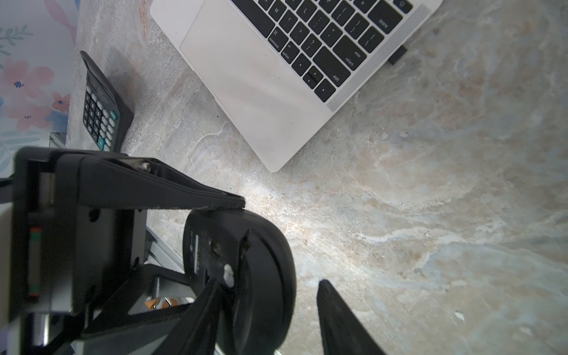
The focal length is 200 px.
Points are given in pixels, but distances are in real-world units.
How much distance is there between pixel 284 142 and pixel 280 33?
0.374 feet

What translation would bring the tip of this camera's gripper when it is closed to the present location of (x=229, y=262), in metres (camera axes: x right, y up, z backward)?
(-0.021, 0.012, -0.002)

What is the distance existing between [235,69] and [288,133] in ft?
0.346

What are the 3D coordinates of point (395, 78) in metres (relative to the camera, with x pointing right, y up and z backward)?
(0.120, 0.089, -0.191)

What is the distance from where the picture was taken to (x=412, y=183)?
195 mm

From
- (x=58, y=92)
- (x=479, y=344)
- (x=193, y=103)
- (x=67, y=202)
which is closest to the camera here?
(x=67, y=202)

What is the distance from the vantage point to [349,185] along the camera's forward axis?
0.218 metres

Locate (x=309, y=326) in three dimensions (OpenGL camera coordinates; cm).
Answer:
(4.9, -17.9, -25.7)

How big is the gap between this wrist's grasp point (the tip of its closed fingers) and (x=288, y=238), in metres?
0.162

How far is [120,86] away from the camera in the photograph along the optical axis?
35.8 cm

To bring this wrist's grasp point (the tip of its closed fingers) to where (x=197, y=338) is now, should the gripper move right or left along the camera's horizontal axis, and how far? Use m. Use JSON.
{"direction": "left", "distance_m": 0.023}

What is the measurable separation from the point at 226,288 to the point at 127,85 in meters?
0.398

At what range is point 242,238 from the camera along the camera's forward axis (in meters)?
0.093

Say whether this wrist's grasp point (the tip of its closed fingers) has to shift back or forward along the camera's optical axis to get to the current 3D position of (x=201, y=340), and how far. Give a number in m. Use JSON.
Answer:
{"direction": "back", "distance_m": 0.035}

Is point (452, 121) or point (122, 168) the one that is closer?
point (122, 168)

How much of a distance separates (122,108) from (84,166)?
30.4cm

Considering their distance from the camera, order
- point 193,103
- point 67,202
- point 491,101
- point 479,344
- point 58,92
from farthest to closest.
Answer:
point 58,92 → point 193,103 → point 479,344 → point 491,101 → point 67,202

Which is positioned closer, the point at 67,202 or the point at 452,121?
the point at 67,202

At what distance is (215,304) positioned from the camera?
83 millimetres

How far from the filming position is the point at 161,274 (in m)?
0.146

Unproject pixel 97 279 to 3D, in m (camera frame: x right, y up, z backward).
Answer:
(-0.094, -0.051, -0.107)

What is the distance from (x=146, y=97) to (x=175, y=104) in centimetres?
6.9

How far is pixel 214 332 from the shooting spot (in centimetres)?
6.3

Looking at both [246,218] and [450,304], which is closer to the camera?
[246,218]

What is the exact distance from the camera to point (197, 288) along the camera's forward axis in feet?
0.403

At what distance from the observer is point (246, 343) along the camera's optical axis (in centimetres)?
8.6

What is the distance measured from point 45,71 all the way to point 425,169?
71.0 cm
